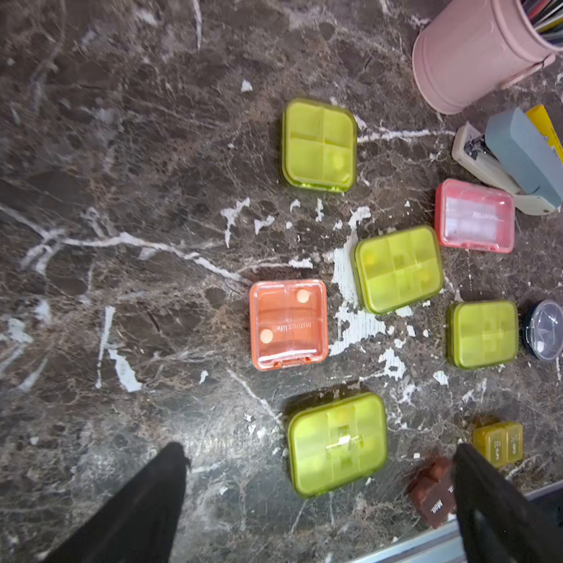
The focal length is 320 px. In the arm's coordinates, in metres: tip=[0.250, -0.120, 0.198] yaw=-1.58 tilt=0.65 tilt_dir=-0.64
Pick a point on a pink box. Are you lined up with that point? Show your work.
Pink box: pixel (476, 209)
Where the gripper would land if lowered straight down: (227, 354)
Gap right in the image ≈ 0.264 m
Gap up in the image ≈ 0.133 m
Image right, in the arm's axes = (cos(yaw), sin(yaw)) = (cos(-1.58), sin(-1.58)) = (-0.009, -1.000)
Image up, in the arm's axes = (-sin(yaw), cos(yaw)) = (1.000, -0.009)
Move = gap right × image right + gap up × image up = 0.264 × (-0.009, -1.000) + 0.133 × (1.000, -0.009) = (0.131, -0.265) m
Goal = tip + move = (0.250, -0.120) + (0.131, -0.265) = (0.381, -0.385) m
Distance to move = √(0.131² + (-0.265)²) = 0.296 m
Lined up (within 0.02 m)? 0.296 ≥ 0.02, so no
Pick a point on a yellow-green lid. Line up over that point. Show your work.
Yellow-green lid: pixel (338, 432)
Where the gripper would land if lowered straight down: (227, 354)
Gap right in the image ≈ 0.096 m
Gap up in the image ≈ -0.070 m
Image right, in the arm's axes = (cos(yaw), sin(yaw)) = (cos(-1.58), sin(-1.58)) = (-0.009, -1.000)
Image up, in the arm's axes = (-sin(yaw), cos(yaw)) = (1.000, -0.009)
Move = gap right × image right + gap up × image up = 0.096 × (-0.009, -1.000) + (-0.070) × (1.000, -0.009) = (-0.071, -0.095) m
Goal = tip + move = (0.250, -0.120) + (-0.071, -0.095) = (0.179, -0.215) m
Distance to move = √((-0.071)² + (-0.095)²) = 0.119 m
Lined up before the move (within 0.02 m)? 0.119 ≥ 0.02, so no
